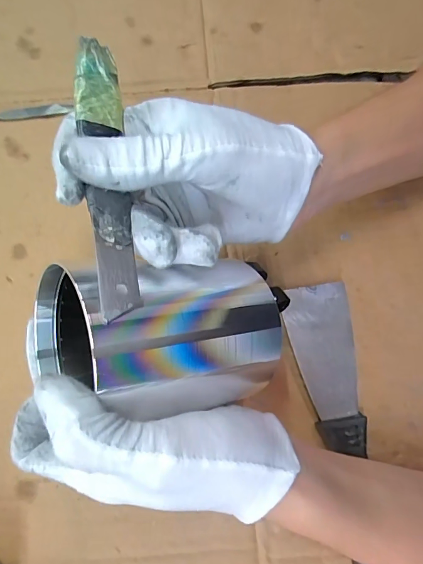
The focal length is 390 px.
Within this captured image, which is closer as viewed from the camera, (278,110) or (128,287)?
(128,287)

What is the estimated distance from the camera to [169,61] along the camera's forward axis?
0.333 meters

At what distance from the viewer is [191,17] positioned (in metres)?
0.345

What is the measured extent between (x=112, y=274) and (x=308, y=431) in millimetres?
183

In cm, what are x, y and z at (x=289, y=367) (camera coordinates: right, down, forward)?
(5.4, 6.1, 27.6)

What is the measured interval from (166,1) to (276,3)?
0.096m

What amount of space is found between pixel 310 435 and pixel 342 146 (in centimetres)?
18.4

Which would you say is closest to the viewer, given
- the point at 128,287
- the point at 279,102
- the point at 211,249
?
the point at 128,287

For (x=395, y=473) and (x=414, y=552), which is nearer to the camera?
(x=414, y=552)

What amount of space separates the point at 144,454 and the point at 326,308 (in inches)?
7.14

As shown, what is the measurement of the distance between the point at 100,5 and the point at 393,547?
1.453ft

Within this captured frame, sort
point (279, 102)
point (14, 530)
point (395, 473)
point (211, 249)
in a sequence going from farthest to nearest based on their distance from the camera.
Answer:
point (279, 102) > point (14, 530) > point (395, 473) > point (211, 249)

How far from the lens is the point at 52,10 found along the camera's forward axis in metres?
0.343

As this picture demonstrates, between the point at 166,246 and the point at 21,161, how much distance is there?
206mm

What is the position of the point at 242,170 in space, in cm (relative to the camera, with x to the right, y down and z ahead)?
(1.4, -5.1, 18.1)

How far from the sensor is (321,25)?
0.348m

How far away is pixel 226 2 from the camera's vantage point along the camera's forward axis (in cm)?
35.0

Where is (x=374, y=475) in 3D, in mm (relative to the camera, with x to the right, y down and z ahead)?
(87, 103, 210)

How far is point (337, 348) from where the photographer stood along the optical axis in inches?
10.79

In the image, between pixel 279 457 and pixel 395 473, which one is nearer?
pixel 279 457

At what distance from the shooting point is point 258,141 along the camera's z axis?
0.184 m

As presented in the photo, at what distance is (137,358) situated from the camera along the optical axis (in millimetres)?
179

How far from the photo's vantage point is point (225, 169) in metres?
0.177
